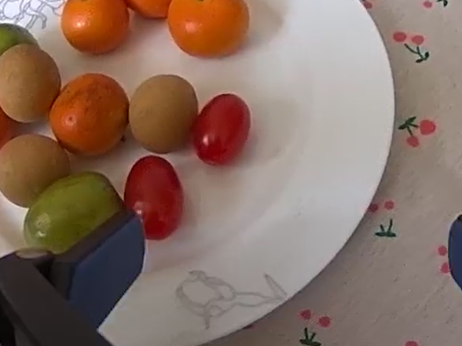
Prompt: Which is nearer the right edge of the frame, the small red tomato near (152, 186) or the brown fruit near (30, 165)?
Response: the small red tomato

Prompt: Tearing strips off a print of this image starting at its top, which of the brown kiwi near (166, 104) or the small red tomato near (152, 186) is torn away first?
Response: the brown kiwi

Prompt: If the robot kept only the right half of the image, would the brown fruit near (30, 165) still be visible?
Response: no

Prompt: If you read the photo like a line of English text, does the small red tomato near (152, 186) come before or after the middle?
Response: before

